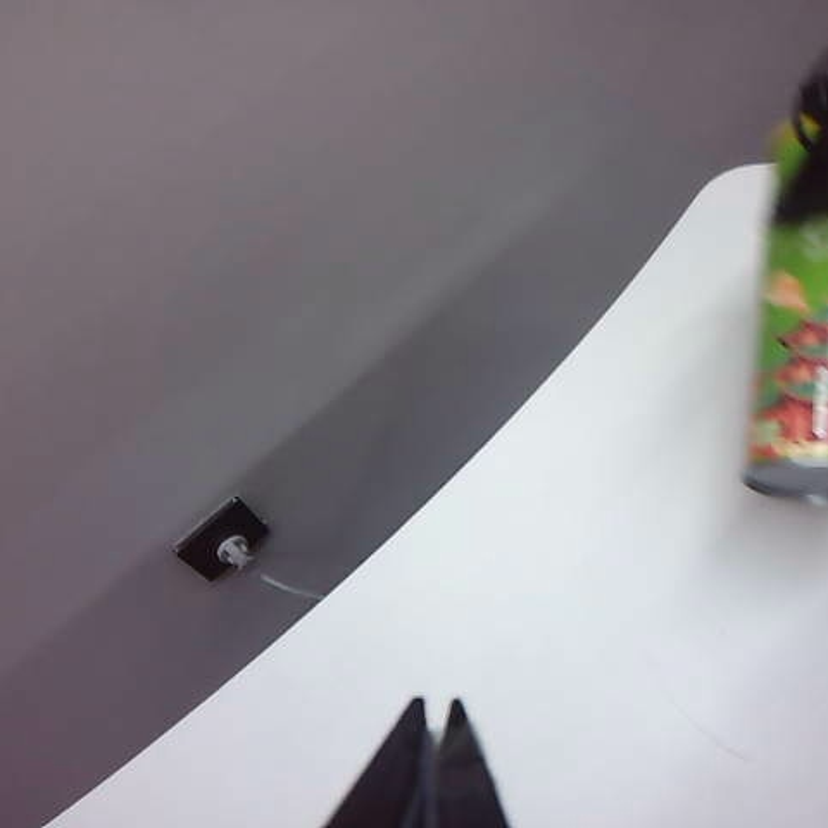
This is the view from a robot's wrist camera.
claw tip to the can seen at (827,285) distance (millimetres) = 342
